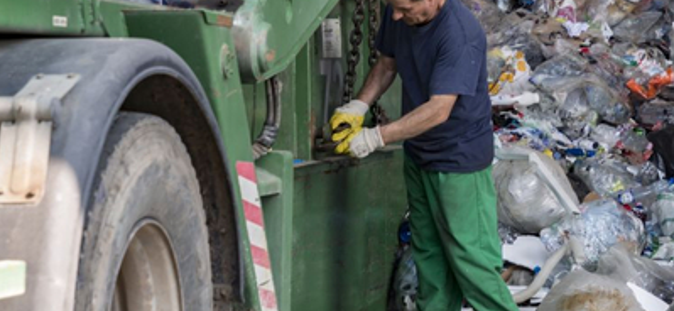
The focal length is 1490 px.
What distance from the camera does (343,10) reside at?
15.1 ft

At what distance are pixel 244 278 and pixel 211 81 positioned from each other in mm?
399

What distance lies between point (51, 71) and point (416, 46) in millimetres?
2438

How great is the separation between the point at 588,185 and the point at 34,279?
4.78 meters

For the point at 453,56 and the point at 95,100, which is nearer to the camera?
the point at 95,100

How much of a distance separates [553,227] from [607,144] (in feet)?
4.29

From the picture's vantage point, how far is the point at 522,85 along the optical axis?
7.08 m

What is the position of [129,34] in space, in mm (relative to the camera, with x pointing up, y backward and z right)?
(231, -2870, -397)

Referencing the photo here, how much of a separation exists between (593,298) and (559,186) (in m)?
1.06

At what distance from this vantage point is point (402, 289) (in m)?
5.17

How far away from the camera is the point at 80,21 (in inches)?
99.9

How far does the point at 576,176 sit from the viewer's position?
662 centimetres

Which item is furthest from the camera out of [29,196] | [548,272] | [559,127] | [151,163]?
[559,127]

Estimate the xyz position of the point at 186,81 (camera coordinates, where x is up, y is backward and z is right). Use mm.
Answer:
(126, -2554, -256)

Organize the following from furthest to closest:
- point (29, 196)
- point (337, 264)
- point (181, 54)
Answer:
point (337, 264), point (181, 54), point (29, 196)

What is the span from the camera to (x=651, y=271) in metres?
5.42

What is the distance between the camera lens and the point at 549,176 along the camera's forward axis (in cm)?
594

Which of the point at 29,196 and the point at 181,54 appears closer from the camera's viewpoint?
the point at 29,196

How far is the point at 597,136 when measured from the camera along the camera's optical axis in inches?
276

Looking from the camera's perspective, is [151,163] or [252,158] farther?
[252,158]

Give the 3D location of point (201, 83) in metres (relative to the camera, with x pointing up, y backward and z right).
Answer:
(0.14, -2.88, -0.26)

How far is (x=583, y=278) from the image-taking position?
199 inches

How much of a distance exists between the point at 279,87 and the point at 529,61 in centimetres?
399
